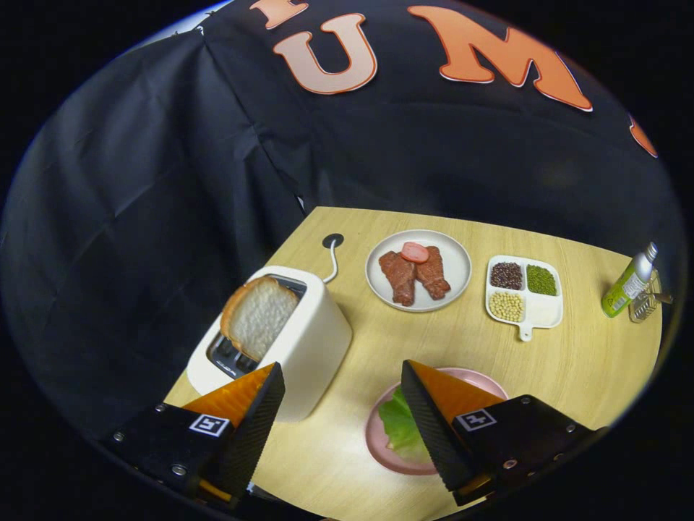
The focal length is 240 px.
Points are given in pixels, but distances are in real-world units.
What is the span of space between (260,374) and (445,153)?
648 millimetres

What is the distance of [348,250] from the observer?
560mm

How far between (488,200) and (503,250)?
20.6cm

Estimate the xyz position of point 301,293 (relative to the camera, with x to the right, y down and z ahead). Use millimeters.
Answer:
(-55, 45, 279)

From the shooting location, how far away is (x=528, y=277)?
0.356 metres

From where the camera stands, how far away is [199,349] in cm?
23.2

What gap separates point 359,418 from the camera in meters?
0.275

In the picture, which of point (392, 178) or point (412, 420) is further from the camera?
point (392, 178)

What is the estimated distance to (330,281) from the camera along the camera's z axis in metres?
0.499

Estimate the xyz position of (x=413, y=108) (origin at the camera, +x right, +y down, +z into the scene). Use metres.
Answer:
(0.167, -0.435, 0.456)

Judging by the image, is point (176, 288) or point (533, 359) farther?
point (176, 288)

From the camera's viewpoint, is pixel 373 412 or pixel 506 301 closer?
pixel 373 412

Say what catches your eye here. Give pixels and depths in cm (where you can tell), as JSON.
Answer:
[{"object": "white toaster", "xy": [313, 341], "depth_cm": 25.9}, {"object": "white plate", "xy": [457, 282], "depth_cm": 40.6}, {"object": "wooden table", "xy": [580, 362]}, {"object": "green bottle", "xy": [627, 284]}, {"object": "pink plate", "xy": [378, 441], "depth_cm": 22.7}]

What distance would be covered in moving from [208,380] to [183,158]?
866 mm

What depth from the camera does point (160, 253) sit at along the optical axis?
652 mm

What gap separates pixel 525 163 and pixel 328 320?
582 mm

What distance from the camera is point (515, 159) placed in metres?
0.410

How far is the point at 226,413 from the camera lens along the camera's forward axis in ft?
0.231
